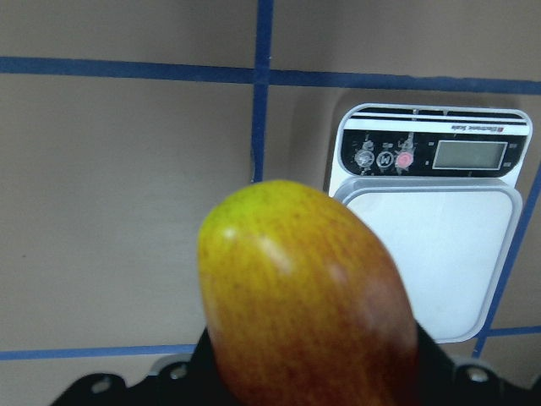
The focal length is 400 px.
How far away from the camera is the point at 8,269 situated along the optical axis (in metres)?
0.31

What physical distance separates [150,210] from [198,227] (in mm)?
40

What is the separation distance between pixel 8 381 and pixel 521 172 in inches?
19.60

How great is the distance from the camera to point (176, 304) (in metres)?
0.35

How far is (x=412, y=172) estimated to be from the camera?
304 millimetres

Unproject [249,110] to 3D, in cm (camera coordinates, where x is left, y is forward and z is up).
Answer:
(2.0, 28.4, 6.6)

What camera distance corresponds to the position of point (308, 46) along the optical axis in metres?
0.27

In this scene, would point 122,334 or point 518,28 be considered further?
point 122,334

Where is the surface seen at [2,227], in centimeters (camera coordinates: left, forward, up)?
(20.6, 29.5, -1.9)

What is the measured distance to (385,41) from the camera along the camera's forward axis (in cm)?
27.7

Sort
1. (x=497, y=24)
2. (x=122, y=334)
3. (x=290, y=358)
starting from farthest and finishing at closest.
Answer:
1. (x=122, y=334)
2. (x=497, y=24)
3. (x=290, y=358)

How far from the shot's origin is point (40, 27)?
0.24 metres

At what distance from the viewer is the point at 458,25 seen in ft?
0.92

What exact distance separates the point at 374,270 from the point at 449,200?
20.6cm

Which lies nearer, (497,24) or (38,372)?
(497,24)

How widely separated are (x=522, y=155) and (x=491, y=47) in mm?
88

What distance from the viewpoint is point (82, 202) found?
0.29 meters

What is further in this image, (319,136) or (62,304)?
(62,304)

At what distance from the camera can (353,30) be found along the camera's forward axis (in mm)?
270

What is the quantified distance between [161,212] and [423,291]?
0.23m

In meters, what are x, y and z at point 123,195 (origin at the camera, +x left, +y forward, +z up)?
(0.116, 0.298, 0.005)

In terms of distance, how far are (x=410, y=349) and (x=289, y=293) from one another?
44mm

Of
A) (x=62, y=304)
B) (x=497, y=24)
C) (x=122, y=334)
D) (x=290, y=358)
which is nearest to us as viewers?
(x=290, y=358)
